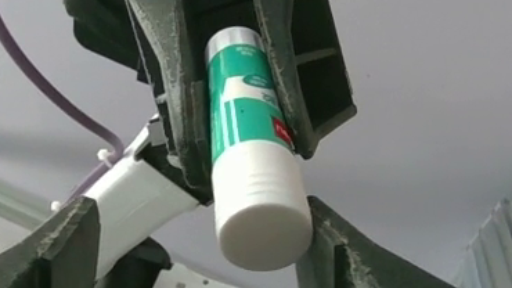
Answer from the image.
the glue stick located at (258, 187) grip opening (meters) = 0.02
lens-to-glue stick located at (258, 187) distance (meters) = 0.12
